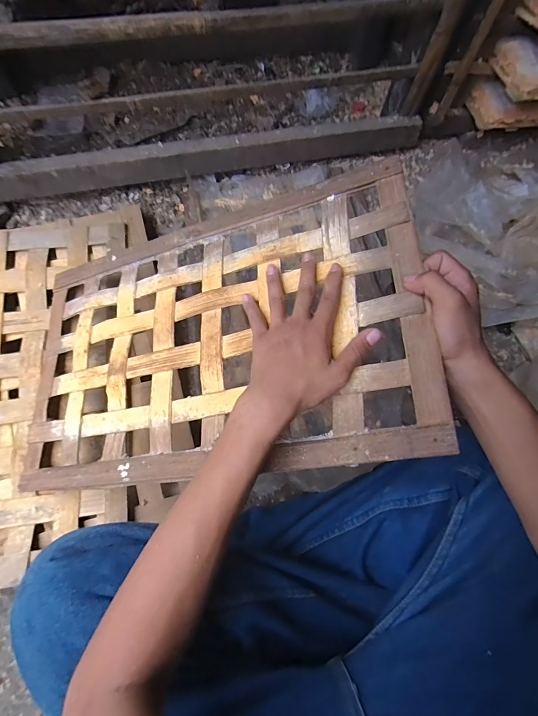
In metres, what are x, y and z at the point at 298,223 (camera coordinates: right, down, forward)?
(0.055, -0.254, 0.675)

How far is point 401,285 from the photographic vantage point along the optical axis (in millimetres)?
363

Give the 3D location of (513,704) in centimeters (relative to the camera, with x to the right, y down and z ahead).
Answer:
(21.0, 29.8, 30.7)

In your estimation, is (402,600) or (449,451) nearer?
(449,451)

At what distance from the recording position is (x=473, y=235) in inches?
25.97

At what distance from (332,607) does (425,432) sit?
0.220m

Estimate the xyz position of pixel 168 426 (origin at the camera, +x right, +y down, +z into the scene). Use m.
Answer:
(-0.118, 0.080, 0.418)

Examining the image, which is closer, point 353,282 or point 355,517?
point 353,282

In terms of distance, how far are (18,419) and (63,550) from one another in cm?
29.0

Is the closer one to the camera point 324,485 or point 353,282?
point 353,282

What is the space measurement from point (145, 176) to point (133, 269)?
0.866ft

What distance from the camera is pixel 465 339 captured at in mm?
319

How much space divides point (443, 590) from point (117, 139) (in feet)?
3.023

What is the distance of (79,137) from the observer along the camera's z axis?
2.432 feet

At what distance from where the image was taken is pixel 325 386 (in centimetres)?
33.2

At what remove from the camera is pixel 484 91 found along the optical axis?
27.47 inches

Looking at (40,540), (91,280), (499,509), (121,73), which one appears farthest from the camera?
(121,73)

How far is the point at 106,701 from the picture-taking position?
0.219 meters

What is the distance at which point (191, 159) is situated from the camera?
2.169 feet

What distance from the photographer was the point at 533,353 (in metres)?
0.594

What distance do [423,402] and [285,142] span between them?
0.580 metres

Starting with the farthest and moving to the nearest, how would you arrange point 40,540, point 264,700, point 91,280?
1. point 91,280
2. point 40,540
3. point 264,700

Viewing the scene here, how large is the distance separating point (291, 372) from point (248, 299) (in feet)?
0.404
